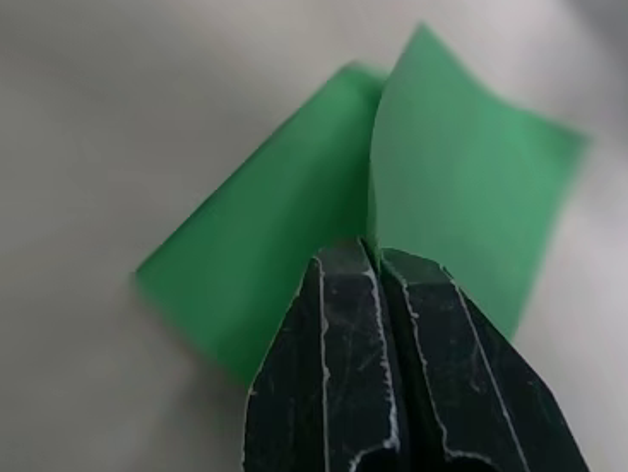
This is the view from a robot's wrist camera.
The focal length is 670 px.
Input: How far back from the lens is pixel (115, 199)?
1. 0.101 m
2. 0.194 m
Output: 1.
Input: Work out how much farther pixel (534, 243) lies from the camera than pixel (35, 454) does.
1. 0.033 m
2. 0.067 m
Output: 2.
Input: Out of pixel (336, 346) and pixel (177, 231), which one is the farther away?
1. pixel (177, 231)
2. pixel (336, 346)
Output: 1.
